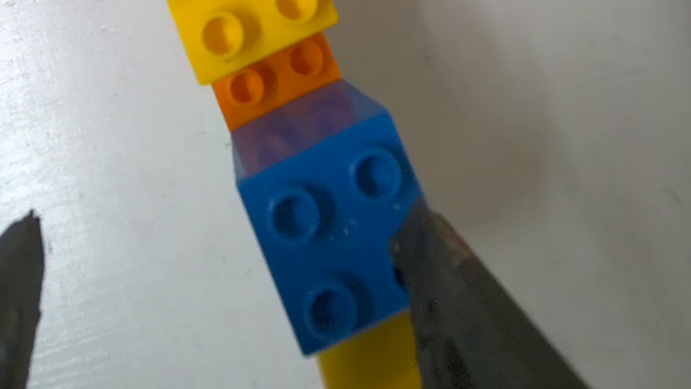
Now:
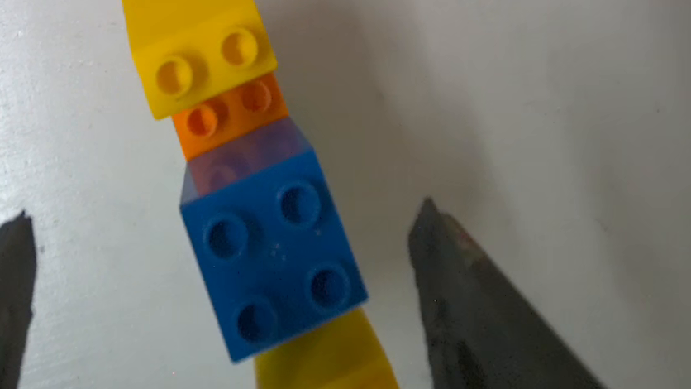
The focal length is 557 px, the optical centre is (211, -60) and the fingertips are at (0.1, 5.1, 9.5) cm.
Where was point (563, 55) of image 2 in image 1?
[628, 11]
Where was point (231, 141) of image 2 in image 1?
[278, 108]
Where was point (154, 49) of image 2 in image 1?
[198, 4]
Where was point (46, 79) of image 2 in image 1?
[67, 47]
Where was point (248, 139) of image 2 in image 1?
[298, 106]
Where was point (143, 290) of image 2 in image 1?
[173, 265]
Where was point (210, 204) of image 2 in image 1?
[272, 179]
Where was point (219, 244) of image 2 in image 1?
[285, 224]
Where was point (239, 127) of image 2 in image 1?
[288, 92]
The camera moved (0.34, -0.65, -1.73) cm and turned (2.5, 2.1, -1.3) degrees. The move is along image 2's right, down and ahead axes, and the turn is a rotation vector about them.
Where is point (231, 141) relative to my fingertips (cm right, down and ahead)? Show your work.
Match in image 1: (278, 108)
Lens distortion: small, but non-square pixels can throw off triangulation
Estimated depth: about 14.3 cm
Right of the camera: about 0.5 cm
Down from the camera: about 4.8 cm
Offset = (right, down, depth) - fingertips = (0.5, 4.8, 14.3) - (0.1, 5.1, 9.5) = (0.4, -0.3, 4.8) cm
Would closing now pinch that exact spot? no
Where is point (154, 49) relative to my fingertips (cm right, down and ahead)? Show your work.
Match in image 1: (198, 4)
Lens distortion: small, but non-square pixels can throw off triangulation
Estimated depth: about 13.3 cm
Right of the camera: about -1.4 cm
Down from the camera: about 2.4 cm
Offset = (right, down, depth) - fingertips = (-1.4, 2.4, 13.3) - (0.1, 5.1, 9.5) = (-1.5, -2.7, 3.8) cm
Would closing now pinch that exact spot? no
